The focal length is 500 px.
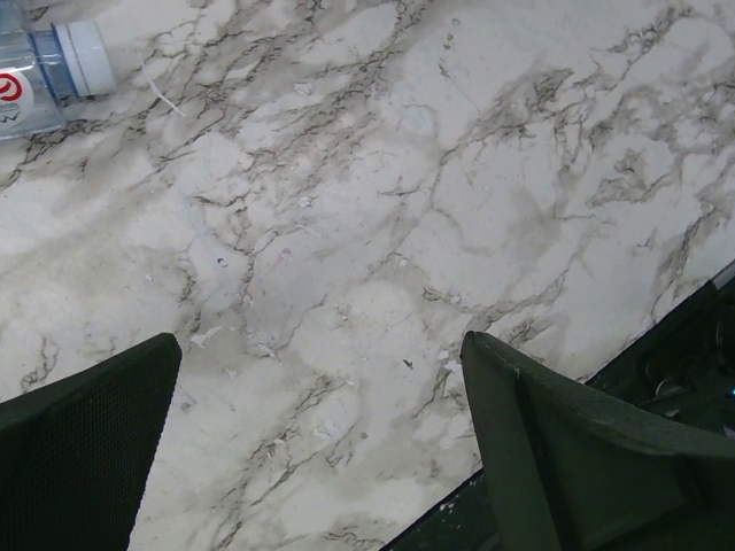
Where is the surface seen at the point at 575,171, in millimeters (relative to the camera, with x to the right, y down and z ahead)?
(154, -77, 377)

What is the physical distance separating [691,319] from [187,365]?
0.394 metres

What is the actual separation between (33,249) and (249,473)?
6.66 inches

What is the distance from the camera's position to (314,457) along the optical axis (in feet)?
0.981

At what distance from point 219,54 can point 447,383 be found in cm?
24.8

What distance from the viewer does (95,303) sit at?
0.838 ft

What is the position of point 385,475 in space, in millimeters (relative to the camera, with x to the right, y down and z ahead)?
(11, 128, 316)

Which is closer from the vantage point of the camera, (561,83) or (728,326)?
(561,83)

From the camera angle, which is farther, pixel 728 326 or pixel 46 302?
pixel 728 326

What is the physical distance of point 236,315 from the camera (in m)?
0.283

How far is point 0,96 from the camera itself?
199 mm

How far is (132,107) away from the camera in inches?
10.38

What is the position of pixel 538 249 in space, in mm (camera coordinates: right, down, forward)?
(122, -18, 363)

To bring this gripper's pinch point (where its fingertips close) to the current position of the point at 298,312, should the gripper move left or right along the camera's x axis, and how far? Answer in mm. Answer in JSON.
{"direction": "left", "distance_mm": 27}

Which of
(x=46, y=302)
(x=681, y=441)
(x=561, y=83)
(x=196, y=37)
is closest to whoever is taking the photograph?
(x=681, y=441)

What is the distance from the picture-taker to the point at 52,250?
24.8 cm

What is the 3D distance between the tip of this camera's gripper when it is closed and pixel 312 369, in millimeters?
157

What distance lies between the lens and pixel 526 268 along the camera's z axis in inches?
14.14

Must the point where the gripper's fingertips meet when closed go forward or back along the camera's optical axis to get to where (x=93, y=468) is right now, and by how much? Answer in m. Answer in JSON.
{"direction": "back", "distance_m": 0.054}

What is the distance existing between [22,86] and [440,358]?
0.269 m

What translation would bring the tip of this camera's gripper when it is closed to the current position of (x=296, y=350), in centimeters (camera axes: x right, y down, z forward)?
(-2.8, 2.5, 14.8)

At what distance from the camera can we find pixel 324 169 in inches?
11.97

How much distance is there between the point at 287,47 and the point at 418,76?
0.088m

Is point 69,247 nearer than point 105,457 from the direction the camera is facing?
No

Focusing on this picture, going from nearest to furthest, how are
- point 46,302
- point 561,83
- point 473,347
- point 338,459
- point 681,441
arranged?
point 681,441
point 473,347
point 46,302
point 338,459
point 561,83

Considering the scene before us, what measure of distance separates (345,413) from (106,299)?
0.503ft

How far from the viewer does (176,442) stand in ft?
0.885
